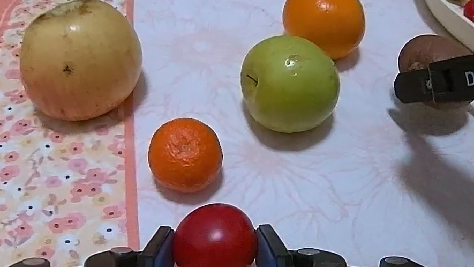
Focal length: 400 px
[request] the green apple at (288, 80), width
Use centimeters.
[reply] Close to 5.3 centimeters.
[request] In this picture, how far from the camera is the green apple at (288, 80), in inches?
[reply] Depth: 7.8 inches.
